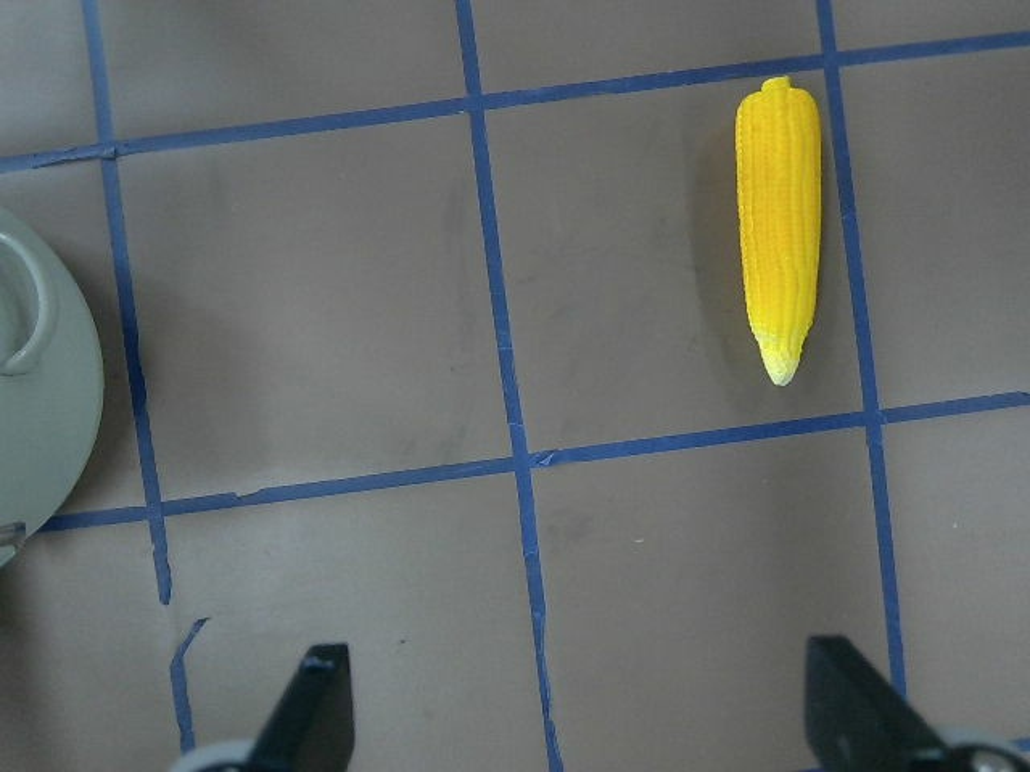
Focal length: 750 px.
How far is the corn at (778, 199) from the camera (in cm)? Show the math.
Real span ≈ 18.9 cm
Endpoints: (778, 78), (778, 385)
Span in pixels = 385 − 78 = 307 px
Distance = focal length × real span ÷ span in pixels = 750 × 18.9 ÷ 307 = 46.2 cm
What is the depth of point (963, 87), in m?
0.49
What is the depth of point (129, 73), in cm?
48.3
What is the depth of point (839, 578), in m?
0.50
